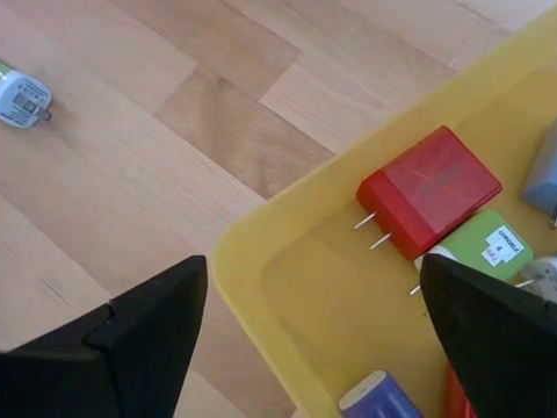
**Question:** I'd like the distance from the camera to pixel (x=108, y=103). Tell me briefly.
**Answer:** Maybe 23.8 centimeters.

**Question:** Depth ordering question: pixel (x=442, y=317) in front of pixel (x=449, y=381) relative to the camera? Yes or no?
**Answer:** yes

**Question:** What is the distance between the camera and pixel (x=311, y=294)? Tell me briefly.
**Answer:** Maybe 20.0 centimeters.

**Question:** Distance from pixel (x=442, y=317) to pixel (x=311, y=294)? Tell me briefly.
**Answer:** That's roughly 11.0 centimeters.

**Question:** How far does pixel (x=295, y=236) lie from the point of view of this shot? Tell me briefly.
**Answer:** It's roughly 20.8 centimeters from the lens.

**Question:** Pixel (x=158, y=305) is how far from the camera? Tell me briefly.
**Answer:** Roughly 7.5 centimeters from the viewpoint.

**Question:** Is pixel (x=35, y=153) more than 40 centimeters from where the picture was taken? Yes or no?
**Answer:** no

